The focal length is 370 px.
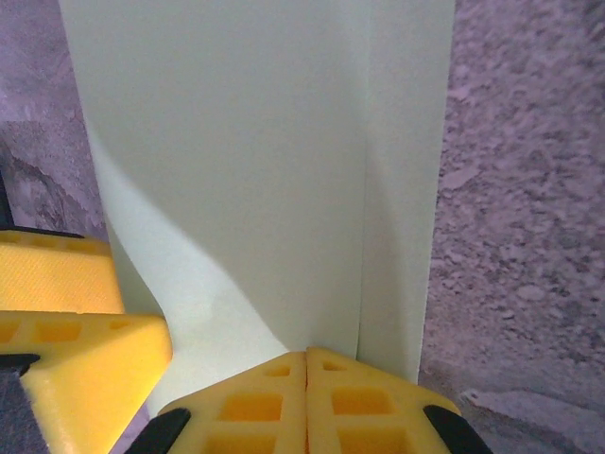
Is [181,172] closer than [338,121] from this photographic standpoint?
No

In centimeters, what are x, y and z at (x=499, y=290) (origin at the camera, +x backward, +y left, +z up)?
(-5.9, -3.1, -1.0)

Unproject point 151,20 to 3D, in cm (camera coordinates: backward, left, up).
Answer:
(-9.1, 3.8, 5.2)

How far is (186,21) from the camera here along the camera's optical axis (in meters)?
0.086

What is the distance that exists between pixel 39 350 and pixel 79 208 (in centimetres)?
14.4

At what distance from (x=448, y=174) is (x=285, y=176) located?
0.117ft

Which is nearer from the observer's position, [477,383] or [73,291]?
[477,383]

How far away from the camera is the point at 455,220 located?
6.1cm

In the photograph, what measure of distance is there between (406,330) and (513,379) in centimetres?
2.0

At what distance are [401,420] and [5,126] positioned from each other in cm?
35.5

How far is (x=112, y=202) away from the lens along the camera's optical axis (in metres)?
0.113

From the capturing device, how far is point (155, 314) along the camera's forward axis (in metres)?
0.118

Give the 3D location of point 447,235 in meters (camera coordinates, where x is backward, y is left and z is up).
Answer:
(-0.063, -0.024, -0.001)

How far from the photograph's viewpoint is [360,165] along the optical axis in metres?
0.071

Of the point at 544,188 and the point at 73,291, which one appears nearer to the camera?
the point at 544,188

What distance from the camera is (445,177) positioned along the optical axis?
0.061 metres

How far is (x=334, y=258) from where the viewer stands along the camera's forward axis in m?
0.081

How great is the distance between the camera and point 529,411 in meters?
0.060

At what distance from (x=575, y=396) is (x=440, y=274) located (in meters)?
0.026

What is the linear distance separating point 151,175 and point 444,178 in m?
0.079

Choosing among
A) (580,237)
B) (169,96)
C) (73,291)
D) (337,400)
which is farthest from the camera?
(73,291)

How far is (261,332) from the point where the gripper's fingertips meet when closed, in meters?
0.016

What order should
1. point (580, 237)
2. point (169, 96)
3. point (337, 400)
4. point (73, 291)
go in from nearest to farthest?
point (580, 237) → point (337, 400) → point (169, 96) → point (73, 291)

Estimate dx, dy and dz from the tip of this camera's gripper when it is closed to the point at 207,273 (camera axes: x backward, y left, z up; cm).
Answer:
(-1.0, 2.8, 2.2)

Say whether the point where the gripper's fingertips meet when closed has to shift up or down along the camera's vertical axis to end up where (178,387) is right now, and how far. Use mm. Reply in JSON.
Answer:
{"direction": "down", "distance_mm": 18}

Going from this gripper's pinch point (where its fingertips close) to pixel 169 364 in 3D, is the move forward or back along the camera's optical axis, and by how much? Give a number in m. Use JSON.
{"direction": "forward", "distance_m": 0.021}

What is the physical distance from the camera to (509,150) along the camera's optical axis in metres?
0.053
